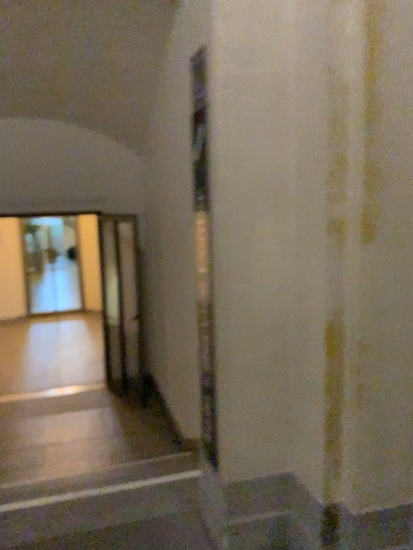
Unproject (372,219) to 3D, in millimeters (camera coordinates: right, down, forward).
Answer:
(551, -182, 1561)

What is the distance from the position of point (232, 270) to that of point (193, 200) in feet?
1.13

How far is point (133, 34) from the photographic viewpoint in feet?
12.9

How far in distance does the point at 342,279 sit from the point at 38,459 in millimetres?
3632

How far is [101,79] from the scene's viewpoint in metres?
4.51

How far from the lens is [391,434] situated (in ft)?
5.59

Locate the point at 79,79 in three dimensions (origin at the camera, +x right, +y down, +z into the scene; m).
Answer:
(-1.25, -1.89, 4.55)

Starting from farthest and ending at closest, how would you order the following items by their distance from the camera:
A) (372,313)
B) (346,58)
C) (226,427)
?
1. (226,427)
2. (372,313)
3. (346,58)

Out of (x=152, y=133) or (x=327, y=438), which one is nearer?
(x=327, y=438)

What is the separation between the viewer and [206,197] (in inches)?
70.5

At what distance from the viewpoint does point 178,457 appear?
298 cm

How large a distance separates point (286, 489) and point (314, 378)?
0.57 metres

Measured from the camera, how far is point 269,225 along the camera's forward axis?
5.99 feet

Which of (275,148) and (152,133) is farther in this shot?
(152,133)

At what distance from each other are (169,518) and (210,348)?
99 centimetres

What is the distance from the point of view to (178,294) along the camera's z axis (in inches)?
155

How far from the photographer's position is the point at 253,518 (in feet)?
6.53

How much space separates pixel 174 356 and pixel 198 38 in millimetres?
2943

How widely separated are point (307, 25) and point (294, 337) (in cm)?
114

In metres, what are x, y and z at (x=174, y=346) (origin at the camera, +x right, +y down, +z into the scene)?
(-0.30, 0.65, 4.21)

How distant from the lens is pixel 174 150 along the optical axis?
4.07m

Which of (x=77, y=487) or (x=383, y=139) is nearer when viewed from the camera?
(x=383, y=139)

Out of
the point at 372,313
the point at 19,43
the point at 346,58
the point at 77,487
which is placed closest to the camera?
the point at 346,58
